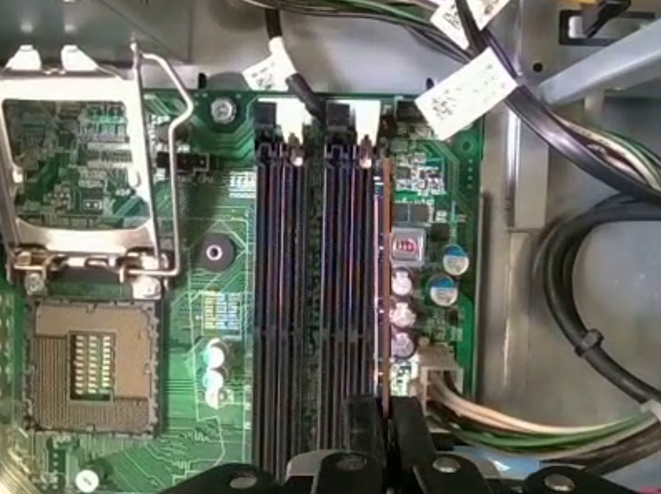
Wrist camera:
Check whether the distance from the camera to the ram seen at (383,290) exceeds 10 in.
No
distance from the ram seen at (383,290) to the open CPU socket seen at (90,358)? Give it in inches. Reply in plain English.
Straight line: 3.7 in.
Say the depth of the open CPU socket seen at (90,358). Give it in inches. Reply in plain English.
About 8.2 in.
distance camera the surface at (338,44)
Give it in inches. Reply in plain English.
Its depth is about 8.1 in.
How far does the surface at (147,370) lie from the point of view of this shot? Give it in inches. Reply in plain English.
Estimated at 8.1 in.
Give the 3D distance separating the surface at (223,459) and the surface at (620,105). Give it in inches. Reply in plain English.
Approximately 6.6 in.
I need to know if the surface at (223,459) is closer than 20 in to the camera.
Yes
